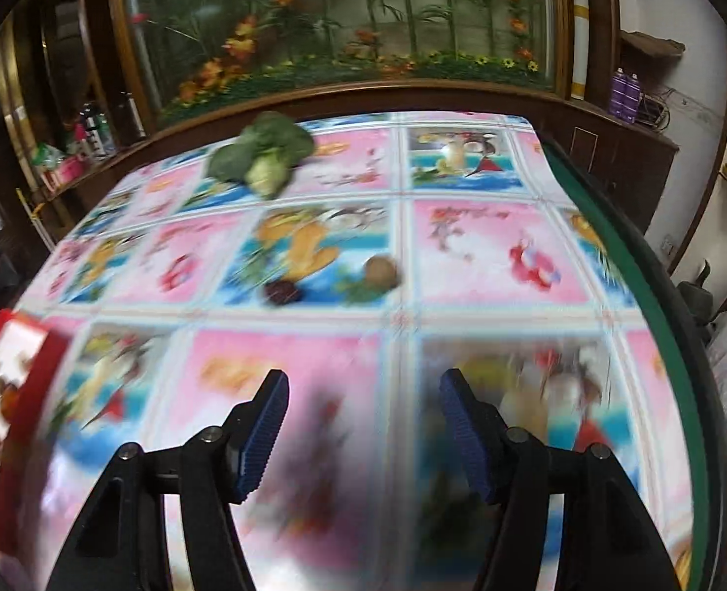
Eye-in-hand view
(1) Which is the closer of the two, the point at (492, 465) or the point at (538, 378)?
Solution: the point at (492, 465)
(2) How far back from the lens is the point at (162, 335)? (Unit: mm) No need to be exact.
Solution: 182 mm
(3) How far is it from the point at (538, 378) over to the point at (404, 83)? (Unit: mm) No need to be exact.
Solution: 1059 mm
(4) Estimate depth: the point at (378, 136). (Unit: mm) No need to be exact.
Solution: 336 mm
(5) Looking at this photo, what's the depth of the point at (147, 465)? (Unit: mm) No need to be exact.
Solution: 60 mm
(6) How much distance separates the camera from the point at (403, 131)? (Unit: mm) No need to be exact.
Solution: 333 mm
